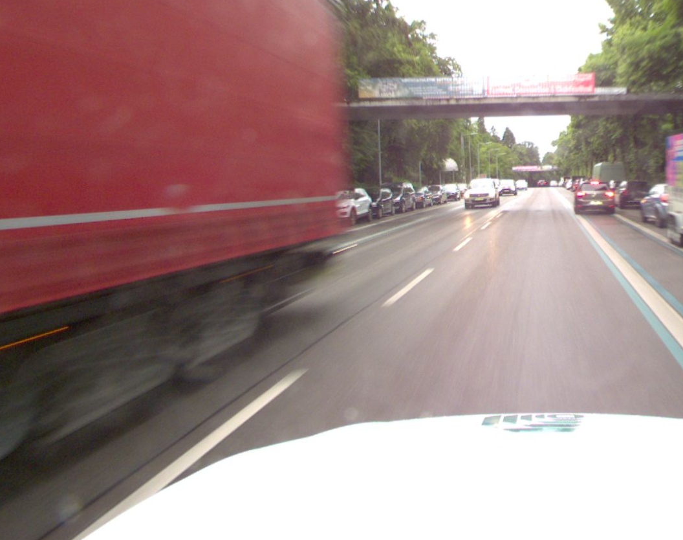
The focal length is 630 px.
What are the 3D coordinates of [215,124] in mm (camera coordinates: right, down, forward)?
(-967, -1184, 5510)

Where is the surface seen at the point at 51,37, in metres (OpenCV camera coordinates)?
(-1.52, -1.28, 3.89)

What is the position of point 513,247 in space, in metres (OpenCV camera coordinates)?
(3.81, -0.44, 13.63)

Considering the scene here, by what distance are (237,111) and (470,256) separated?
733 centimetres

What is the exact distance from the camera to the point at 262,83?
636 centimetres

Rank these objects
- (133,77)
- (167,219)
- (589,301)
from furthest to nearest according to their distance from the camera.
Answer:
(589,301)
(167,219)
(133,77)

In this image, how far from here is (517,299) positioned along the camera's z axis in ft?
25.7

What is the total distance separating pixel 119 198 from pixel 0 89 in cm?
100

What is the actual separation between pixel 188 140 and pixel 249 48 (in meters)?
1.44

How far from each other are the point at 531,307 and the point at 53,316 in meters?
4.92

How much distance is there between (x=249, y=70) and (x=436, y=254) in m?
7.92

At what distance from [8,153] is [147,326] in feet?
4.98

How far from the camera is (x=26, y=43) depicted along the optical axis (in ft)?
12.3

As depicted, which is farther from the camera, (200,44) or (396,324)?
(396,324)

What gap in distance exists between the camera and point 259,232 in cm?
629

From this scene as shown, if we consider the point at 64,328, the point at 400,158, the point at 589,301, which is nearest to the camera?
the point at 64,328

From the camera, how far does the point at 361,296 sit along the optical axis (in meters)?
8.80

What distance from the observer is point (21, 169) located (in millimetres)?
3737

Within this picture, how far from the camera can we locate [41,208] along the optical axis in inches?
152

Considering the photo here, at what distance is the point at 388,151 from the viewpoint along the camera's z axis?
4630cm

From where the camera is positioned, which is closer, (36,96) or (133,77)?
(36,96)

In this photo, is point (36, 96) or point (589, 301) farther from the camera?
point (589, 301)

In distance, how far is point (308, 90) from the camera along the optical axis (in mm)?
7486
